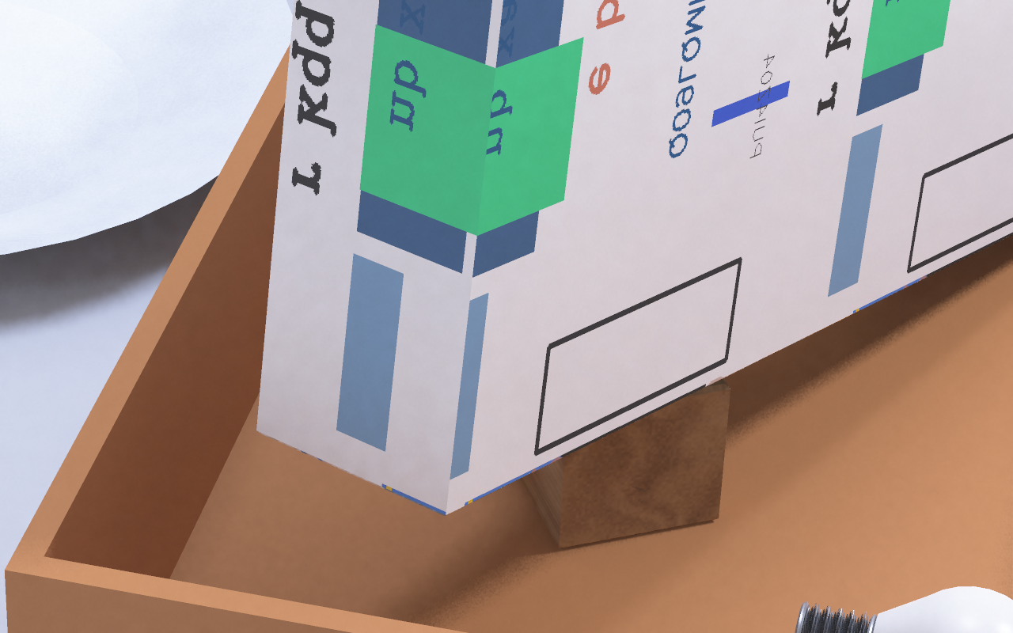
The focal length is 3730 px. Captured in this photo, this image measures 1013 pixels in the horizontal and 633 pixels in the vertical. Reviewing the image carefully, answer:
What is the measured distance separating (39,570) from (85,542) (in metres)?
0.035

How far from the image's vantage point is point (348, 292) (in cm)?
77.9

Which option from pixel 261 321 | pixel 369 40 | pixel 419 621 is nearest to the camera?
pixel 369 40

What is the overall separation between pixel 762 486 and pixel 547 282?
0.145 meters

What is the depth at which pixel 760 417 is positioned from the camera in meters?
0.930

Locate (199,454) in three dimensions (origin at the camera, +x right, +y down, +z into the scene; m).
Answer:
(-0.072, 0.033, 0.879)

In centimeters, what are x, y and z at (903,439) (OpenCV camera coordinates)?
(9.8, 3.1, 92.5)

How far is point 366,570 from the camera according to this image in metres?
0.875

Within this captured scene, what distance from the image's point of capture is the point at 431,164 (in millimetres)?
756

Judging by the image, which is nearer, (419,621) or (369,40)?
(369,40)

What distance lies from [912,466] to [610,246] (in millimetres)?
151

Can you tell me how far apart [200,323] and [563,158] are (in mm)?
126

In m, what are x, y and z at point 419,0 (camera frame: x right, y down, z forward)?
(-0.018, -0.063, 0.746)

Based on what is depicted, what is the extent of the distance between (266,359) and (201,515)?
0.100 meters

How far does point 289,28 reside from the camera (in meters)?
1.036

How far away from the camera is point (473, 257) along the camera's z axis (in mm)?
756

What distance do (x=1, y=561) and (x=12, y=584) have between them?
120mm

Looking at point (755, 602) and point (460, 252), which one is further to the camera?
point (755, 602)

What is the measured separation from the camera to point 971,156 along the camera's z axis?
3.030 ft

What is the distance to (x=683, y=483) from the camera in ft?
2.901

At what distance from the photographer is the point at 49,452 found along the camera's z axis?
912mm

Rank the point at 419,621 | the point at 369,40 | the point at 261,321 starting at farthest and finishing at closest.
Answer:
the point at 261,321 → the point at 419,621 → the point at 369,40

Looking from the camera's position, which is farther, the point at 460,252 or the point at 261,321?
the point at 261,321
